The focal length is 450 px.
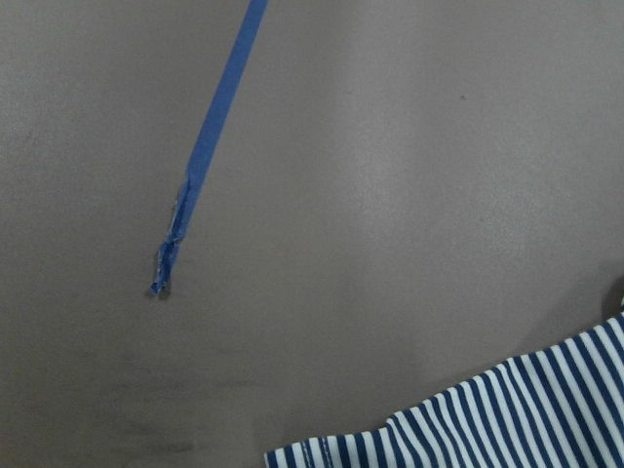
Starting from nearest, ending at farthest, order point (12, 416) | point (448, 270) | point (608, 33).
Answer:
point (12, 416) < point (448, 270) < point (608, 33)

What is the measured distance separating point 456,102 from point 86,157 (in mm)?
189

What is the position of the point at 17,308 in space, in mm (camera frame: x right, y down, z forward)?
(-120, 29, 183)

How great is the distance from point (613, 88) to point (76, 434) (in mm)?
317

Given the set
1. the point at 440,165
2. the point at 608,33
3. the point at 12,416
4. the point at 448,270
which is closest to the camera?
the point at 12,416

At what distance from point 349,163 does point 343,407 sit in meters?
0.11

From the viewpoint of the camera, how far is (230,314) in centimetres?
19.0

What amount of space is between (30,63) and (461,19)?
0.24m

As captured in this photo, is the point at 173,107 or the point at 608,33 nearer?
the point at 173,107

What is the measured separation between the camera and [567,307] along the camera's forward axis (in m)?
0.20

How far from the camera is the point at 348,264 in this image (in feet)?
0.67

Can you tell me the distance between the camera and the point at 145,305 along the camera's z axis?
0.619 ft

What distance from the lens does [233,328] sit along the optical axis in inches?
7.41

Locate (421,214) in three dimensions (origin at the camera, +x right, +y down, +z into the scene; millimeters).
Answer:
(52, -10, 216)

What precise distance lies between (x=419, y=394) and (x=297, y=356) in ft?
0.17

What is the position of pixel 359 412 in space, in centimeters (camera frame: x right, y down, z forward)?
(1.9, 7.0, 18.0)

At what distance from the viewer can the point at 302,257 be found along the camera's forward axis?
0.20 meters

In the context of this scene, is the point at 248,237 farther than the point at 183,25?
No

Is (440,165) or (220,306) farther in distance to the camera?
(440,165)

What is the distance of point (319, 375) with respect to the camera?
0.604 ft

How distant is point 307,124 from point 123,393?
14.7 cm

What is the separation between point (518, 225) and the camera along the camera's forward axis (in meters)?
0.22

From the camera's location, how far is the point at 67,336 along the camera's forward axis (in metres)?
0.18
